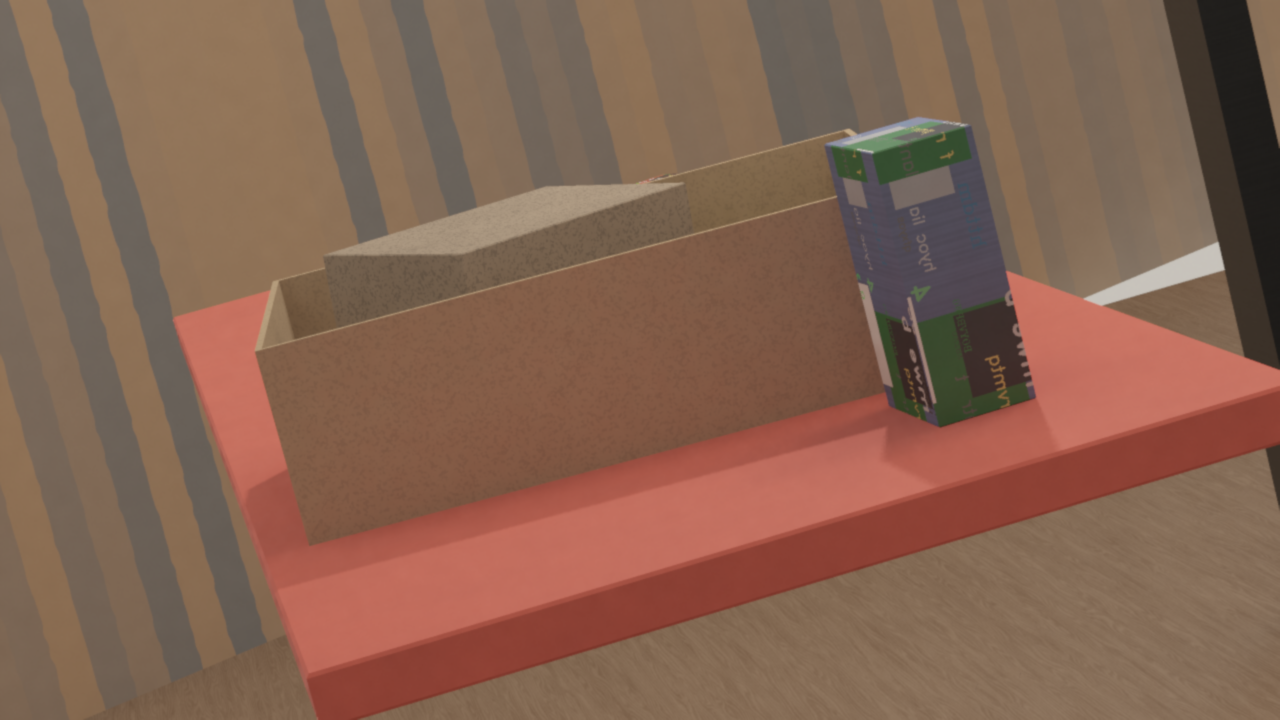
spatial distance the spot at pixel (304, 505) to the box at (930, 270) (m):
0.4
depth of the box at (930, 270) (m):
1.8
the spot at pixel (109, 116) z-depth (m):
5.6
